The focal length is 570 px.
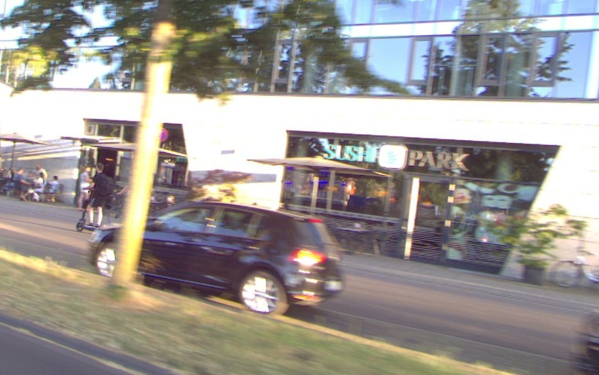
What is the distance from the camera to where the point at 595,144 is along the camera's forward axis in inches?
660

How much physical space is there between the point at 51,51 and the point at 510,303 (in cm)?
1022

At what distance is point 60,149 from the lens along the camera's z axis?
24424 mm

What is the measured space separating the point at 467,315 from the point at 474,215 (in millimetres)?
7897

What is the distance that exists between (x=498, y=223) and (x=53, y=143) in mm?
18507

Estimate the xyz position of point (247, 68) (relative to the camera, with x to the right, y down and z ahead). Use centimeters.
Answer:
(-71, -154, 771)

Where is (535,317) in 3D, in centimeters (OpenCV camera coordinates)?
(424, 230, 1124)

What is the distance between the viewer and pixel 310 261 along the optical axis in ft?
25.7

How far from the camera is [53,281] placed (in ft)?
24.5

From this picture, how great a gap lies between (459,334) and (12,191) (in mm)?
21999

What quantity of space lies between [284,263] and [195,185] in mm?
12051

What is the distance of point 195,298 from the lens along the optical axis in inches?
335

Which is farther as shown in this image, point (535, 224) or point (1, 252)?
point (535, 224)

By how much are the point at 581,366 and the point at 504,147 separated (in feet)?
38.1

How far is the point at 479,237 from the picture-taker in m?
17.9

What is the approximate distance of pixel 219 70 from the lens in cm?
752

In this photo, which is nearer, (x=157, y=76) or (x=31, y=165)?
(x=157, y=76)

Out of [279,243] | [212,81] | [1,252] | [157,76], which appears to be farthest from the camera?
[1,252]

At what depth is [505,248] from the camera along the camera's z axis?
57.5 ft

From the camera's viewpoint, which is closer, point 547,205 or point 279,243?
point 279,243

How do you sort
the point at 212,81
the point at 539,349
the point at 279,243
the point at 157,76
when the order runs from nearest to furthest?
1. the point at 157,76
2. the point at 279,243
3. the point at 539,349
4. the point at 212,81

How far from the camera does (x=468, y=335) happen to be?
350 inches

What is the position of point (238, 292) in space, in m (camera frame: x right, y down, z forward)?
(-0.87, 1.41, 7.94)
